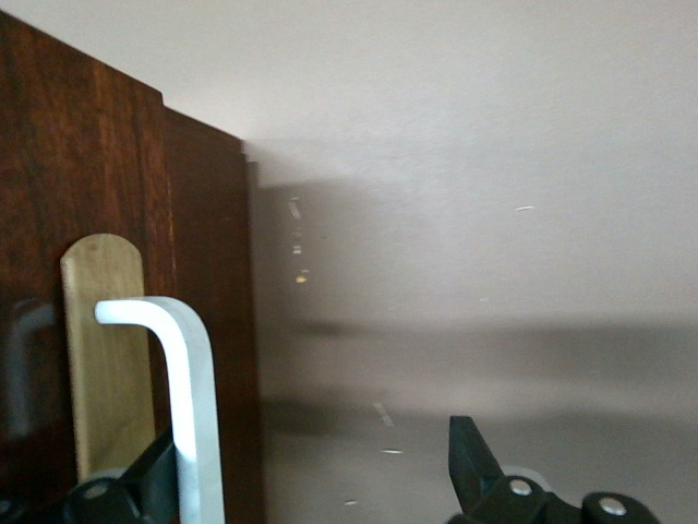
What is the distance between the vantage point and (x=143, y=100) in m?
0.167

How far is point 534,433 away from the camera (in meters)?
0.235

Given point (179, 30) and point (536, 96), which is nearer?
point (536, 96)

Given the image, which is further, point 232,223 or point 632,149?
point 232,223

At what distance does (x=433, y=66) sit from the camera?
23.8 centimetres

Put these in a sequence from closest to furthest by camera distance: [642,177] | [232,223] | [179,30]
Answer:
[642,177], [232,223], [179,30]

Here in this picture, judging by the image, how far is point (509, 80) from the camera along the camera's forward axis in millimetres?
226

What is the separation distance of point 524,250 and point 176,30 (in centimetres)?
27.0

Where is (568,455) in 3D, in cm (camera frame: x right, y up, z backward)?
(11.9, -10.4, -23.0)

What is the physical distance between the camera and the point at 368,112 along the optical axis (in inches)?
9.89

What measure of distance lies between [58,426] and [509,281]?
0.688 feet

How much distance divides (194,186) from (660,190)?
239mm

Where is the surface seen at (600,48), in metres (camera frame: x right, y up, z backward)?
(0.126, 0.111, -0.212)

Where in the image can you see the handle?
(195, 415)

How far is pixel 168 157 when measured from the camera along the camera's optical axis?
208 millimetres

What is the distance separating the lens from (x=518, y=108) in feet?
0.741

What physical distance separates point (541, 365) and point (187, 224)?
20.5cm

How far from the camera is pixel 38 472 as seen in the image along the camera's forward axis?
122 mm
